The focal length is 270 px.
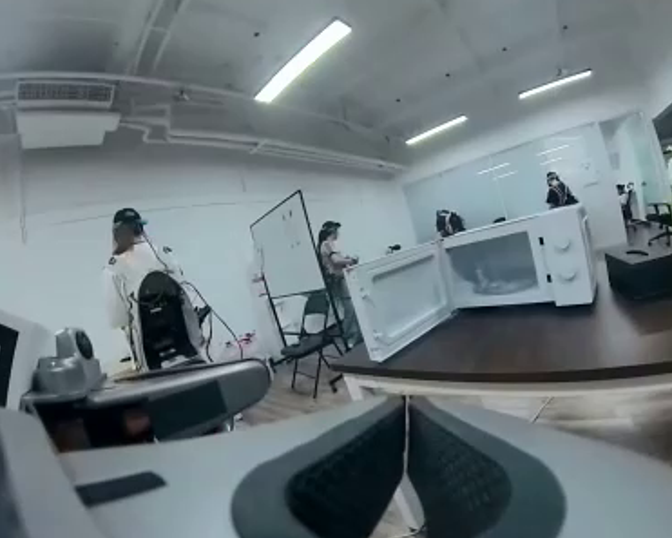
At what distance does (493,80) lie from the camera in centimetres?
405.5

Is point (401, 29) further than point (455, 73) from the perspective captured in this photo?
No

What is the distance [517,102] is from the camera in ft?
13.175

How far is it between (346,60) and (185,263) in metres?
3.457

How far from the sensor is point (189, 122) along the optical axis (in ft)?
10.186

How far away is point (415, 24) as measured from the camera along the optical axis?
9.090 feet

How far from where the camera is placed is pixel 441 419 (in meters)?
0.083

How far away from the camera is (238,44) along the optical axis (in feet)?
8.848

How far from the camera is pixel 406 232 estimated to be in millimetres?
5956

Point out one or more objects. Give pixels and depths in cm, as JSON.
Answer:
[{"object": "microwave", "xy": [520, 258], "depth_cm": 65.2}]

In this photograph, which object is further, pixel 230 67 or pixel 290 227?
pixel 230 67

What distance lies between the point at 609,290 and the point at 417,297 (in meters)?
0.554

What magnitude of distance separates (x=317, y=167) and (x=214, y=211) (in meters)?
1.980

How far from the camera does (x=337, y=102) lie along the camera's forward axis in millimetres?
4523

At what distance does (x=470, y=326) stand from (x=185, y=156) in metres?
3.936

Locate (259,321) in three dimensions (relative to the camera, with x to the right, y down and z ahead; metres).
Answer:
(-1.011, 0.684, 3.648)

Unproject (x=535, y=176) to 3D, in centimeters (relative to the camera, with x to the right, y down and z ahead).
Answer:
(367.5, -179.3, 408.8)

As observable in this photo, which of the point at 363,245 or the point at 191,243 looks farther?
the point at 363,245
